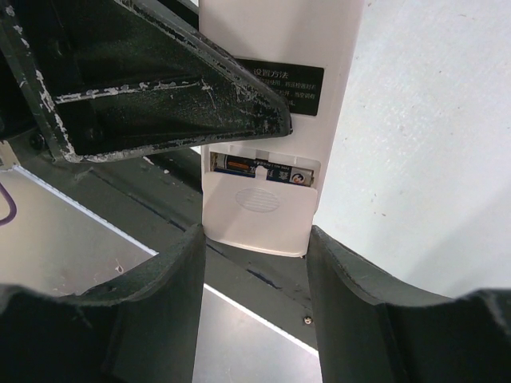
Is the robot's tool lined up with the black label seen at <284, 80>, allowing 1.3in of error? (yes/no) no
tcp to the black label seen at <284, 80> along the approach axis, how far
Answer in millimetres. 19
